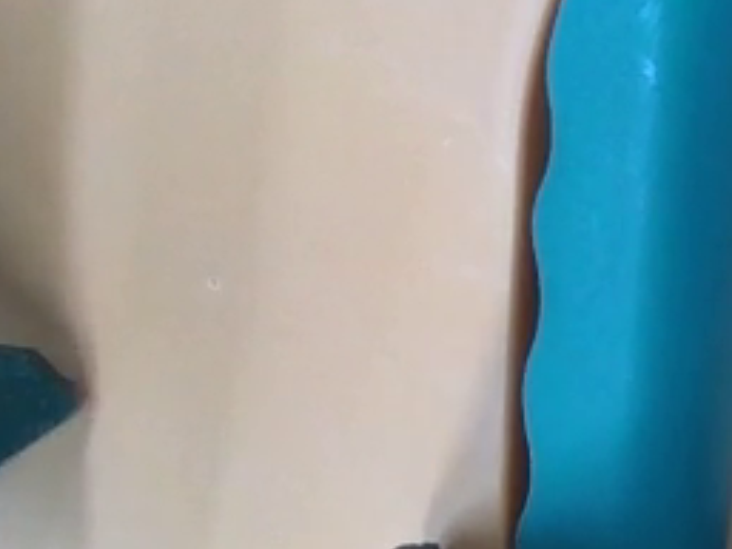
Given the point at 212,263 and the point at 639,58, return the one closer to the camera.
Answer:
point at 639,58
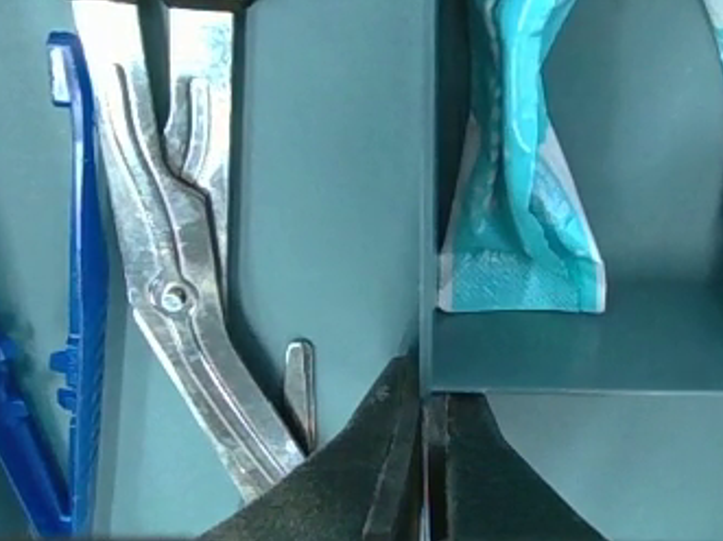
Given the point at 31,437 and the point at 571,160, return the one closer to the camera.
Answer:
point at 571,160
